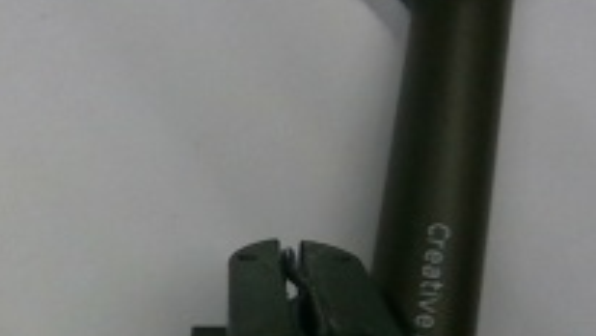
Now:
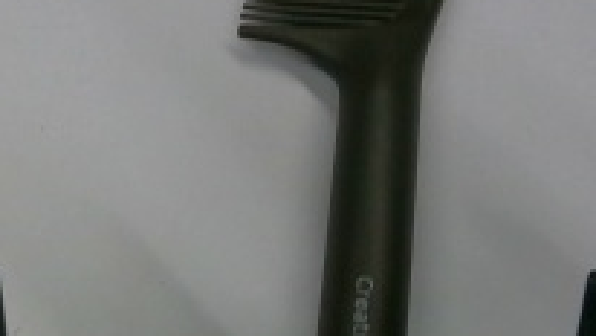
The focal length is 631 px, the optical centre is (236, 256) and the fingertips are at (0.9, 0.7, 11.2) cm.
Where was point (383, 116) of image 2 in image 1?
[466, 36]
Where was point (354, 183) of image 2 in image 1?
[428, 111]
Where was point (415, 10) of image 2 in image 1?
out of view
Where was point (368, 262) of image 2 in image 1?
[443, 207]
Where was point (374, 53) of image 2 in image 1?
out of view
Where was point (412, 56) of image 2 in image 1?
out of view
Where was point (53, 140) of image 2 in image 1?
[52, 31]
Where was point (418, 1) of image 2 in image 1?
out of view
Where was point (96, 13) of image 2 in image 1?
out of view
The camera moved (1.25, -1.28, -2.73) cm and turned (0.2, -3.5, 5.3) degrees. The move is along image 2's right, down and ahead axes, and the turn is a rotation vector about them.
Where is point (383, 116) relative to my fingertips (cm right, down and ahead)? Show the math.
In image 1: (466, 36)
Lens distortion: small
Without the rotation = (466, 36) rotated by (-0.2, 3.5, -5.3) degrees = (488, 11)
Disparity in x = 488 − 383 = 105 px
Pixels from centre = 488 − 236 = 252 px
Depth = (focal length × move right − pixels from centre × move ahead) ÷ disparity = (631 × 1.25 − 252 × (-2.73)) ÷ 105 = (788.75 − (-687.96)) ÷ 105 = 1476.71 ÷ 105 = 14.1 cm
Right of the camera = (x − centre x) × depth ÷ focal length = (383 − 236) × 14.1 ÷ 631 = 3.3 cm
Down from the camera = (y − centre y) × depth ÷ focal length = (116 − 256) × 14.1 ÷ 631 = -3.1 cm
Offset = (right, down, depth) − fingertips = (3.3, -3.1, 14.1) − (0.9, 0.7, 11.2) = (2.4, -3.8, 2.9) cm
Between the fingers? no
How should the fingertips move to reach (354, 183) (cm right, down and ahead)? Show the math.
In image 1: (428, 111)
Lens distortion: small
Without the rotation = (428, 111) rotated by (-0.2, 3.5, -5.3) degrees = (456, 91)
Disparity in x = 456 − 354 = 102 px
Pixels from centre = 456 − 236 = 220 px
Depth = (focal length × move right − pixels from centre × move ahead) ÷ disparity = (631 × 1.25 − 220 × (-2.73)) ÷ 102 = (788.75 − (-600.6)) ÷ 102 = 1389.35 ÷ 102 = 13.6 cm
Right of the camera = (x − centre x) × depth ÷ focal length = (354 − 236) × 13.6 ÷ 631 = 2.5 cm
Down from the camera = (y − centre y) × depth ÷ focal length = (183 − 256) × 13.6 ÷ 631 = -1.6 cm
Offset = (right, down, depth) − fingertips = (2.5, -1.6, 13.6) − (0.9, 0.7, 11.2) = (1.6, -2.3, 2.4) cm
Between the fingers? no
